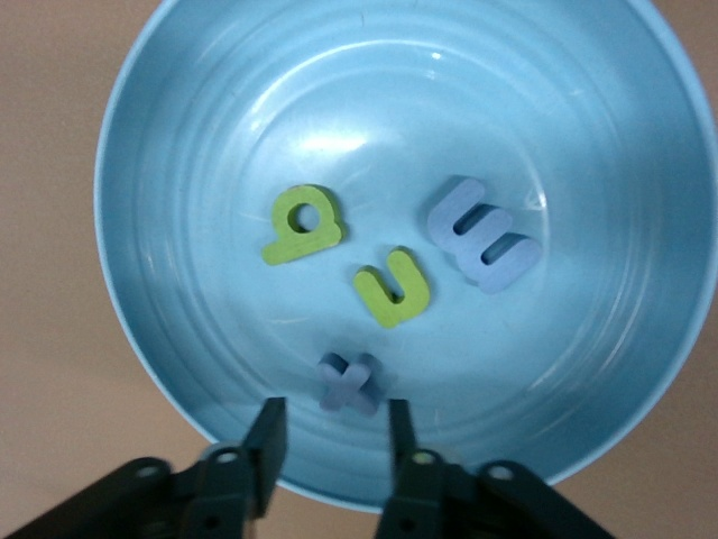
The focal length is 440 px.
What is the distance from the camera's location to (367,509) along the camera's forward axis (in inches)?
6.49

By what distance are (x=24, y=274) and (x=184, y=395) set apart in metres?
0.10

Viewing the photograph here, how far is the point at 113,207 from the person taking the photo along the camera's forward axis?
15.3 cm

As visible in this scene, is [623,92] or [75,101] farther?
[75,101]

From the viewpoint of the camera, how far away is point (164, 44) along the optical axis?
134 mm

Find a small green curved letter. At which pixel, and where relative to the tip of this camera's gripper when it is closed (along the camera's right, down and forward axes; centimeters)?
(411, 297), offset (2.8, -5.4, -1.0)

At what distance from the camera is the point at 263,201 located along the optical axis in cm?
16.3

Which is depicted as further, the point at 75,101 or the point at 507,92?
the point at 75,101

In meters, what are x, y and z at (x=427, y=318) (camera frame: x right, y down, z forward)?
(0.025, 0.017, 0.164)

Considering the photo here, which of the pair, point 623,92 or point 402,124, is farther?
point 402,124

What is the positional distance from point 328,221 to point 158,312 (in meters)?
0.08

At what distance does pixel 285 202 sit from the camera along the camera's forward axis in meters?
0.15

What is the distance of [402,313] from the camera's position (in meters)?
0.16

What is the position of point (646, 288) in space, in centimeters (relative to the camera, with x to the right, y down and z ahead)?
(9.0, 0.4, 13.6)

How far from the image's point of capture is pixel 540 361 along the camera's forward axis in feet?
0.52

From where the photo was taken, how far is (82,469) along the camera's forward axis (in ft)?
0.75

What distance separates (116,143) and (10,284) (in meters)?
0.11

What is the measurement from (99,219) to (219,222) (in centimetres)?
4.0
